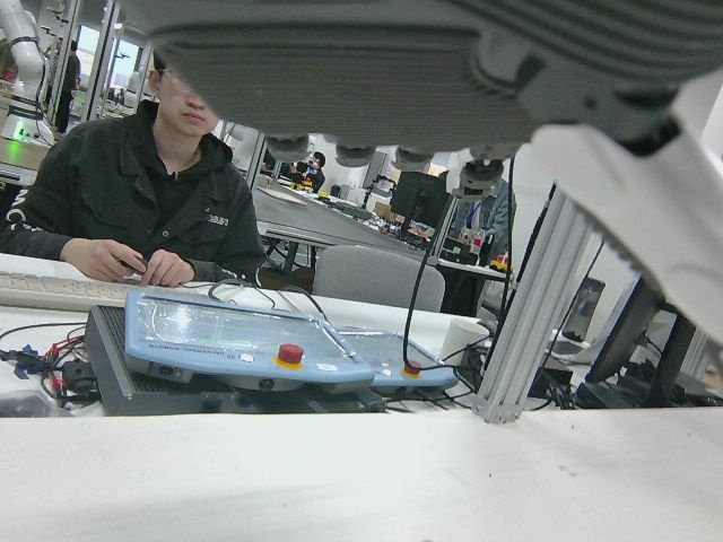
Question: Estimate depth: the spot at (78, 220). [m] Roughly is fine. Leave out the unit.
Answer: 1.16

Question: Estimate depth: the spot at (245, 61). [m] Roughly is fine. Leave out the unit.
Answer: 0.08

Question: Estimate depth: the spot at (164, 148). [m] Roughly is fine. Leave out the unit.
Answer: 1.24

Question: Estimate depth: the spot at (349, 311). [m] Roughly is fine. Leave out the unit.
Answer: 1.31

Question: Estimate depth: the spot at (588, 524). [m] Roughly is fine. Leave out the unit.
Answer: 0.51

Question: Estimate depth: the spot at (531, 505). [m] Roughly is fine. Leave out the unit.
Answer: 0.51

